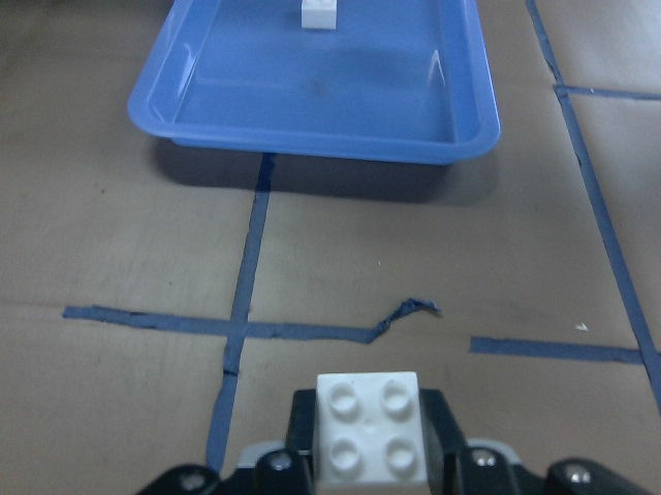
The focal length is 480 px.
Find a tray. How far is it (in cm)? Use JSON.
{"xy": [390, 87], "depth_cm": 41.0}
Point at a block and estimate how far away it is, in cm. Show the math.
Pixel: (368, 428)
Endpoints: (315, 430), (421, 428)
Size in the image = √((421 - 315)² + (430 - 428)²) = 106 px
Real size ≈ 3.0 cm
Depth = focal length · real size / size in the image = 480 · 3.0 / 106 = 13.6 cm
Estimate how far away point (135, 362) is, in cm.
26.3
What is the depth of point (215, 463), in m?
0.235
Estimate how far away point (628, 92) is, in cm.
41.9
